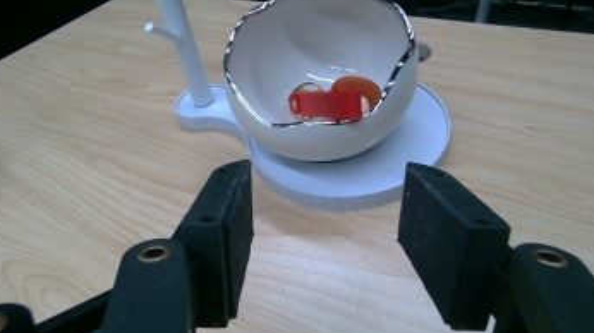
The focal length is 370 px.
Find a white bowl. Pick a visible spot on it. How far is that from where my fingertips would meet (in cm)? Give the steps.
Where the fingertips would meet: at (325, 200), depth ≈ 11.2 cm
White bowl: at (330, 31), depth ≈ 30.3 cm
Ahead = object depth - fingertip depth = 30.3 - 11.2 = 19.1 cm
Right of the fingertips ≈ 1.9 cm
Down from the fingertips ≈ -12.6 cm
Distance = √(ahead² + right² + down²) = √(19.1² + 1.9² + (-12.6)²) = 23.0 cm
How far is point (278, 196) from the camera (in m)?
0.286
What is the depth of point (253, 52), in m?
0.293
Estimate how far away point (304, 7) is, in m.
0.288
